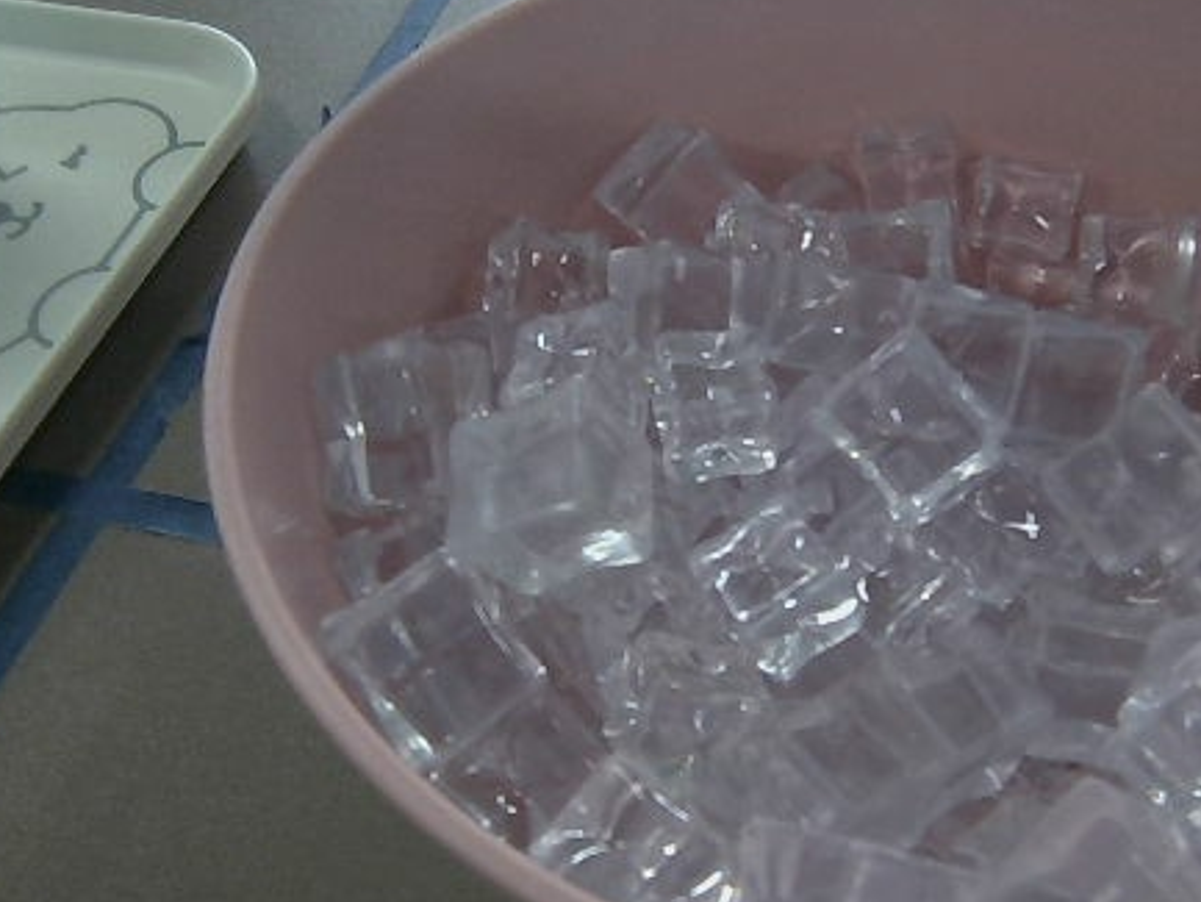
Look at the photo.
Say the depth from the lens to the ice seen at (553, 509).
18.4 cm.
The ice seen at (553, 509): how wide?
3.2 cm.
